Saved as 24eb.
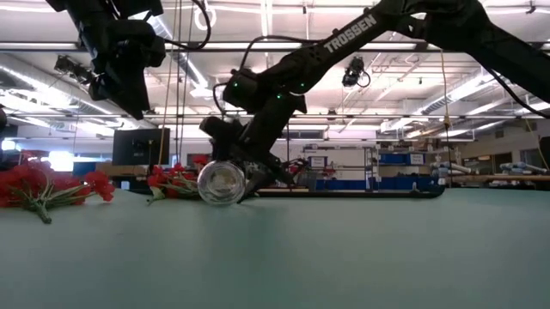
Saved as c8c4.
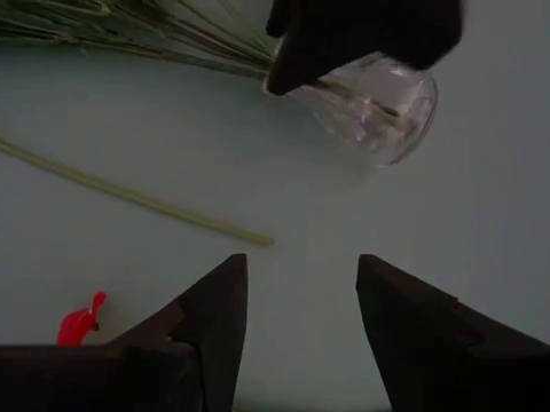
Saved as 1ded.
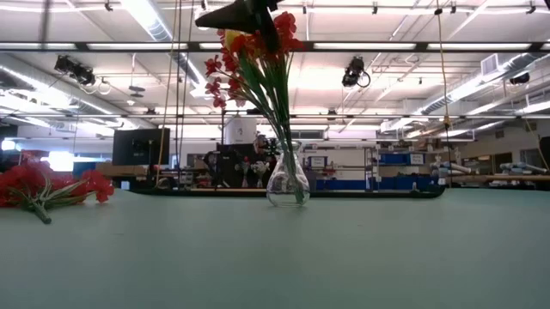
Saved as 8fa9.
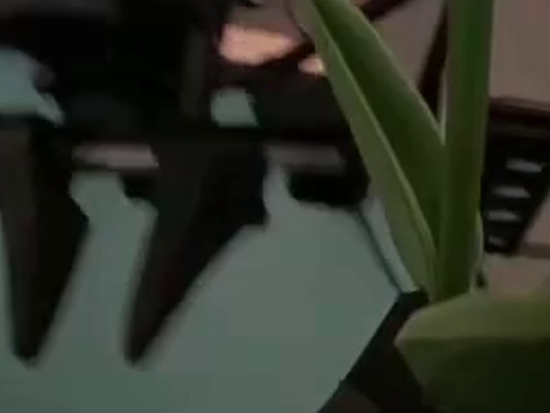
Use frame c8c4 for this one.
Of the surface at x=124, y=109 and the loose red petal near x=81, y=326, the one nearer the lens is the loose red petal near x=81, y=326.
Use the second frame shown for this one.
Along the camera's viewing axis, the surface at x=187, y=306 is 72 millimeters out.
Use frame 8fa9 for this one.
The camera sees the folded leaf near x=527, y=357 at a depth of 65 millimeters.
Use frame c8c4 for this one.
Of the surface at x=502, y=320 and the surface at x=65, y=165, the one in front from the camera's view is the surface at x=65, y=165.
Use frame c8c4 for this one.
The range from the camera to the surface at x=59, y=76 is 234 millimeters.
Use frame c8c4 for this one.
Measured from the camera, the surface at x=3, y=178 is 220 millimeters away.
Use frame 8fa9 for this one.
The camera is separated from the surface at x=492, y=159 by 914 millimeters.
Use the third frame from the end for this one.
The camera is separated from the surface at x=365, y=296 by 100 millimeters.
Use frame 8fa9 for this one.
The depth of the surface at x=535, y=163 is 920 millimeters.
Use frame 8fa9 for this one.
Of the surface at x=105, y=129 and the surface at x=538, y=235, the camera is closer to the surface at x=105, y=129.
